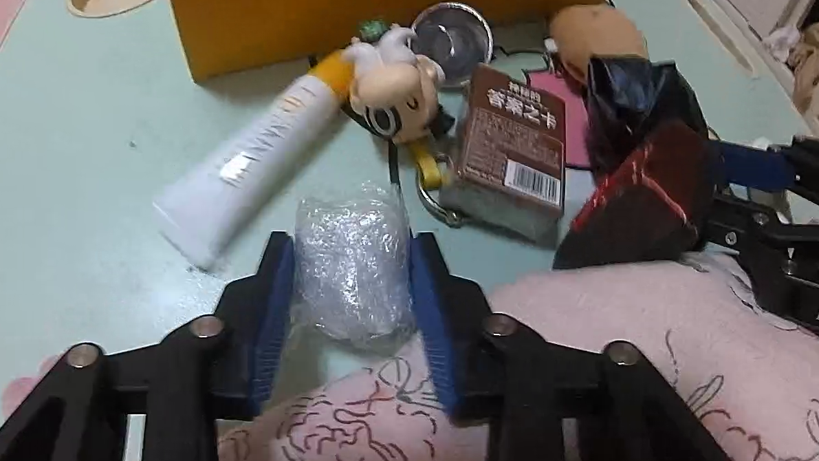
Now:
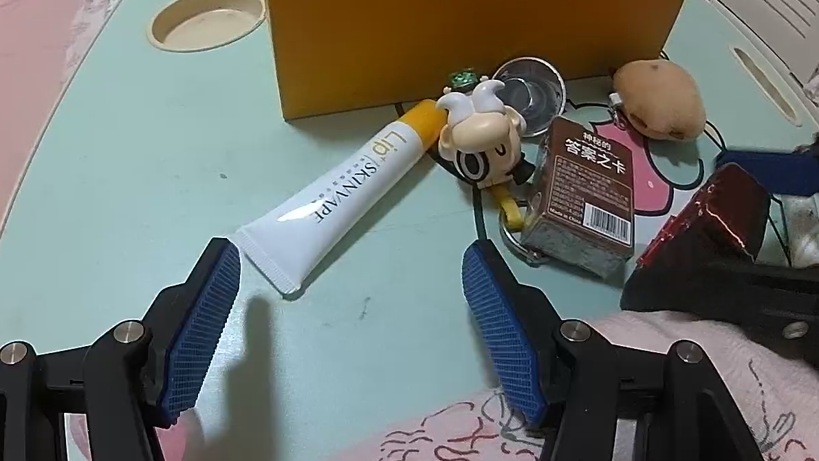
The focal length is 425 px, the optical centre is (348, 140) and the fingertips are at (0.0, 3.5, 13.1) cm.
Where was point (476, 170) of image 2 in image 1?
[387, 125]
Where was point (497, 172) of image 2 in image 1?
[411, 126]
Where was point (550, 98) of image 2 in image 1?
[478, 45]
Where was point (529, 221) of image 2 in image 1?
[447, 179]
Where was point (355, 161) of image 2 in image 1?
[262, 121]
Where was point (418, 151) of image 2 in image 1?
[330, 106]
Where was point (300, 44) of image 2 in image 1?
[204, 1]
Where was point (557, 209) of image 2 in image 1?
[475, 168]
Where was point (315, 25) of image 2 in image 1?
out of view
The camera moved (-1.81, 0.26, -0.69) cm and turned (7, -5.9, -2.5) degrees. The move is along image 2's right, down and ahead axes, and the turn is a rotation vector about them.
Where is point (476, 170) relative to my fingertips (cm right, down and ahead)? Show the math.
Same point in image 1: (387, 125)
Lens distortion: small
With the camera's turn undone = (387, 125) rotated by (-7, 5.9, 2.5) degrees = (431, 180)
Disparity in x = 431 - 476 = -45 px
Pixels from centre = 431 - 348 = 83 px
Depth = (focal length * move right - pixels from centre * move ahead) / disparity = (425 * (-1.81) - 83 * (-0.69)) / (-45) = (-769.25 - (-57.27)) / (-45) = -711.98 / (-45) = 15.8 cm
Right of the camera ~ 4.9 cm
Down from the camera ~ 1.2 cm
From the fingertips = (right, down, depth) - fingertips = (4.9, 1.2, 15.8) - (0.0, 3.5, 13.1) = (4.9, -2.3, 2.7) cm
Is that point where the fingertips would close? no
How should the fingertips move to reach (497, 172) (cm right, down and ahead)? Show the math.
Same point in image 1: (411, 126)
Lens distortion: too large to triangulate
Estimated depth ~ 15.1 cm
Right of the camera ~ 5.5 cm
Down from the camera ~ 1.2 cm
From the fingertips = (right, down, depth) - fingertips = (5.5, 1.2, 15.1) - (0.0, 3.5, 13.1) = (5.5, -2.3, 2.0) cm
Is that point where the fingertips would close? no
